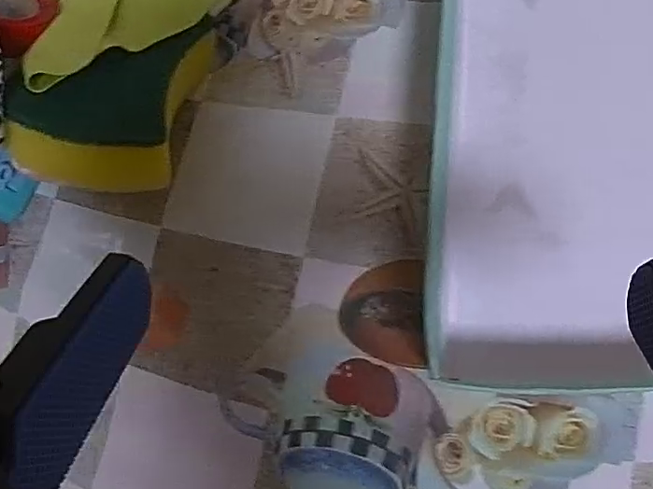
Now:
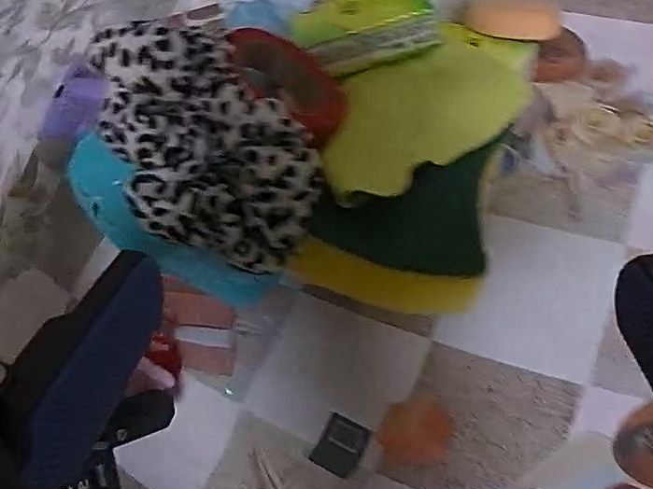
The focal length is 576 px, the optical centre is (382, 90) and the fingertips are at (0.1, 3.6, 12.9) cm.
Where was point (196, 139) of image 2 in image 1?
out of view
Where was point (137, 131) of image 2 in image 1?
out of view
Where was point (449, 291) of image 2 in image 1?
[135, 162]
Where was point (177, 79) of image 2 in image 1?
out of view
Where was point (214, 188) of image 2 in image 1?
out of view
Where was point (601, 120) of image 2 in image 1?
[314, 2]
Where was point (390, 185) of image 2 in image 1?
[71, 66]
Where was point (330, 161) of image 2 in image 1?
[29, 55]
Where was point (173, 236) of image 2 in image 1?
out of view
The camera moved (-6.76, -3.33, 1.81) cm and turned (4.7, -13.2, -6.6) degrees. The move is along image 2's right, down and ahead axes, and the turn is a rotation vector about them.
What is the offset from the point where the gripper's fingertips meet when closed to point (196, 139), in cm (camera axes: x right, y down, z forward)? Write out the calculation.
In image 1: out of view, so can't triangulate
Estimated depth ≈ 16.9 cm
Right of the camera ≈ -5.7 cm
Down from the camera ≈ 1.5 cm
From the fingertips = (right, down, depth) − fingertips = (-5.7, 1.5, 16.9) − (0.1, 3.6, 12.9) = (-5.8, -2.1, 4.0) cm
Between the fingers? no
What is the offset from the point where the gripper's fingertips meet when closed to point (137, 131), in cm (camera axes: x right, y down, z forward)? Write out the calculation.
In image 1: out of view, so can't triangulate
Estimated depth ≈ 16.0 cm
Right of the camera ≈ -7.3 cm
Down from the camera ≈ 1.2 cm
From the fingertips = (right, down, depth) − fingertips = (-7.3, 1.2, 16.0) − (0.1, 3.6, 12.9) = (-7.4, -2.4, 3.1) cm
Between the fingers? no
